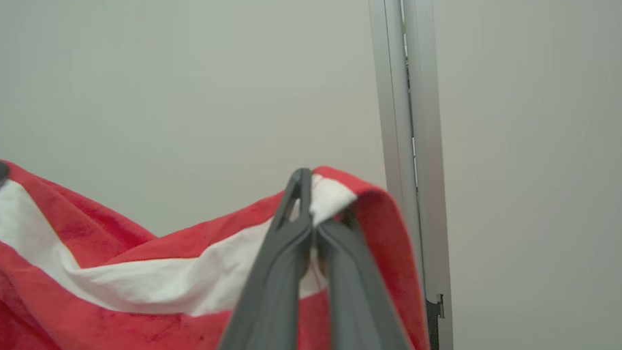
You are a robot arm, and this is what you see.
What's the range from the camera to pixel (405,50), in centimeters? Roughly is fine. Maybe 40 centimeters.
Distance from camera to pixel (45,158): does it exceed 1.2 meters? no
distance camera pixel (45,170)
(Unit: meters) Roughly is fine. Approximately 0.74 meters.
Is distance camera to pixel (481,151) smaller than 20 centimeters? no
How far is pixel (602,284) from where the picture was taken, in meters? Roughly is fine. Somewhere near 0.36 meters.
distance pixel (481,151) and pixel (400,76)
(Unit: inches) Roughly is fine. Estimated: 5 inches.
